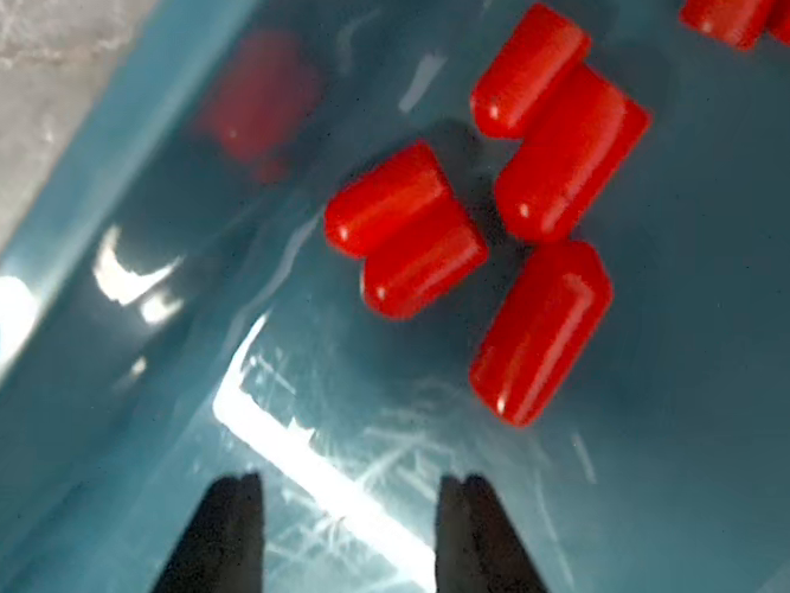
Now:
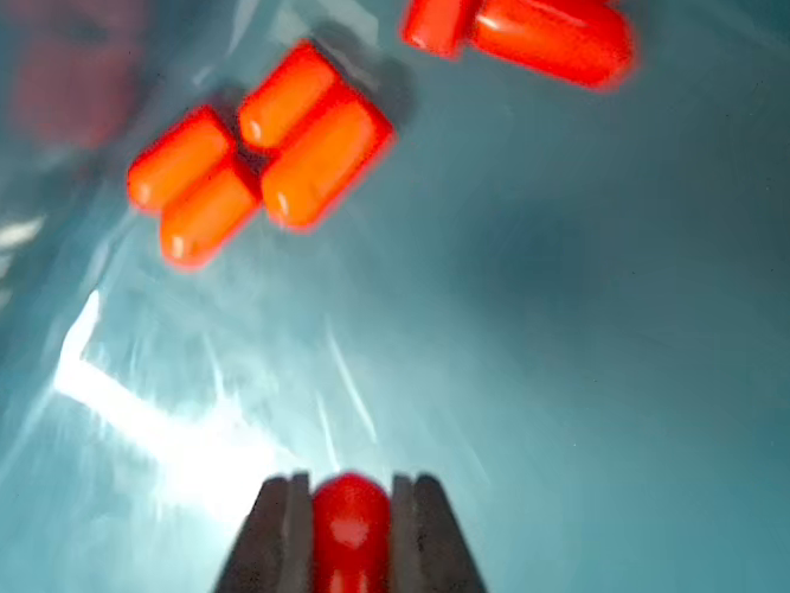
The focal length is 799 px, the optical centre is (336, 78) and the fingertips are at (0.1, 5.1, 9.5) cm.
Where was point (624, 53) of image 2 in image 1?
out of view
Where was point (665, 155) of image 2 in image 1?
out of view
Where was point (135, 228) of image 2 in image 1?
[326, 255]
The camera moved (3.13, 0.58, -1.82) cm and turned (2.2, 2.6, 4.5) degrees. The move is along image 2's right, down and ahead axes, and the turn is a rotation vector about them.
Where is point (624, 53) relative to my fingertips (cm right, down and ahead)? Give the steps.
Match in image 1: out of view, so can't triangulate
Estimated depth ≈ 12.0 cm
Right of the camera = (x - centre x) × depth / focal length = (624 - 336) × 12.0 / 799 = 4.3 cm
Down from the camera = (y - centre y) × depth / focal length = (53 - 78) × 12.0 / 799 = -0.4 cm
From the fingertips = (right, down, depth) - fingertips = (4.3, -0.4, 12.0) - (0.1, 5.1, 9.5) = (4.2, -5.5, 2.5) cm
Is that point where the fingertips would close? no
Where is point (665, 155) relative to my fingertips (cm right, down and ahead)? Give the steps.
Match in image 1: out of view, so can't triangulate
Estimated depth ≈ 12.8 cm
Right of the camera = (x - centre x) × depth / focal length = (665 - 336) × 12.8 / 799 = 5.3 cm
Down from the camera = (y - centre y) × depth / focal length = (155 - 78) × 12.8 / 799 = 1.2 cm
From the fingertips = (right, down, depth) - fingertips = (5.3, 1.2, 12.8) - (0.1, 5.1, 9.5) = (5.2, -3.9, 3.3) cm
Is that point where the fingertips would close? no
